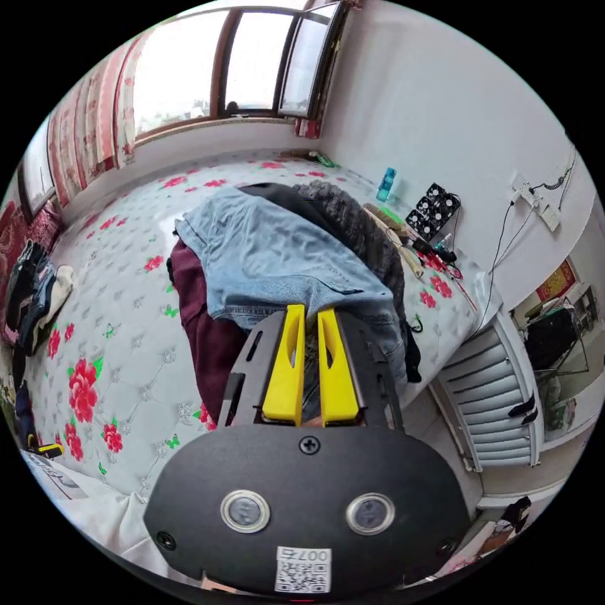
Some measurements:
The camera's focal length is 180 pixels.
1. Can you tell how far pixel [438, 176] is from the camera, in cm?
72
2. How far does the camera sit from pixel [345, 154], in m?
1.25
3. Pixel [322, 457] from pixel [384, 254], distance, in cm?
41
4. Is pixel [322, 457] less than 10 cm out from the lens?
yes
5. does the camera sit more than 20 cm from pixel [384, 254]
yes
